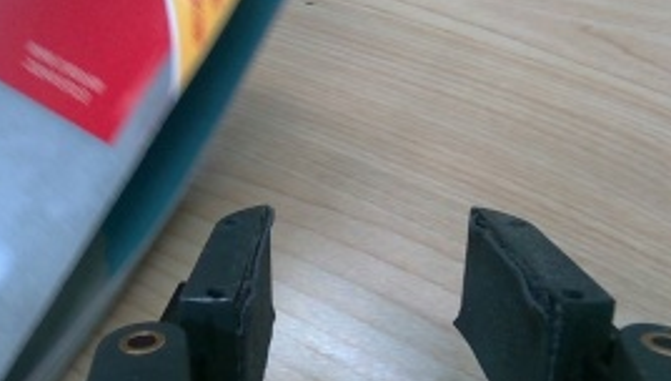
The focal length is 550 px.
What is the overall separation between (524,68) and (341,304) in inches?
3.84

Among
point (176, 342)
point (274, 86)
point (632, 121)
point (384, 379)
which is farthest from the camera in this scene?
point (274, 86)

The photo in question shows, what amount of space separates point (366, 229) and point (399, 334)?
31 mm

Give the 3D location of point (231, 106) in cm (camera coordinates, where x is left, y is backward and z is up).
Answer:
(3.4, -17.9, 2.7)

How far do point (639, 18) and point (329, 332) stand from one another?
14.7 cm

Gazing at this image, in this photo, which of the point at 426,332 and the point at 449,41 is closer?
the point at 426,332

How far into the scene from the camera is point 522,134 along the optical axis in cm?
16.3

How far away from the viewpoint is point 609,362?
2.80 inches

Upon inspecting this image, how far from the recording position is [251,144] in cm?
17.0

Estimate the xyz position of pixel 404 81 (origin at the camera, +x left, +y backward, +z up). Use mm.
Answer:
(-22, -178, 35)

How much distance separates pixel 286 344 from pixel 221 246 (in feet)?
0.194

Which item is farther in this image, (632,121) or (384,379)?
(632,121)

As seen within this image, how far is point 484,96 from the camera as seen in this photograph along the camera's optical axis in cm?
17.2

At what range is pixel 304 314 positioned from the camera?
13.8 centimetres

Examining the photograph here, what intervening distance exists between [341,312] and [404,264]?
21 mm

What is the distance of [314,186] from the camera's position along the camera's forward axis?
15.9 centimetres

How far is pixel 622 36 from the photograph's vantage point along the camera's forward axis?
0.181m

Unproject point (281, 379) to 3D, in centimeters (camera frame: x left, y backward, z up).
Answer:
(1.3, -12.9, -4.6)

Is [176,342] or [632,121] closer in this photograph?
[176,342]

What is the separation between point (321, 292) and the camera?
5.55 inches

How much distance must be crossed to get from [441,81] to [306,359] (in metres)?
0.098

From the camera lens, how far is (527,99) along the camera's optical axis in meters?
0.170

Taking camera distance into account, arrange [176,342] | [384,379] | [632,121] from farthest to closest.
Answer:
[632,121]
[384,379]
[176,342]
